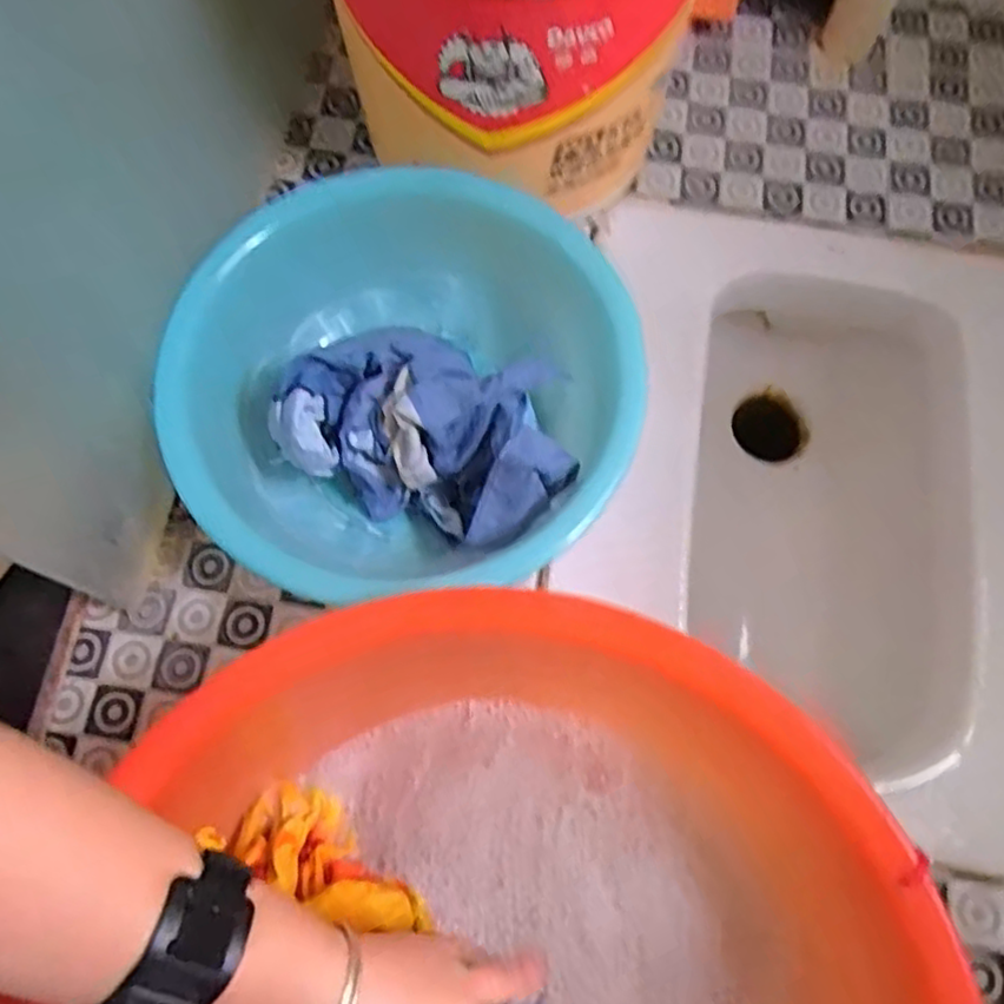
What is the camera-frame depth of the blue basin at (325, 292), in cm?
55.4
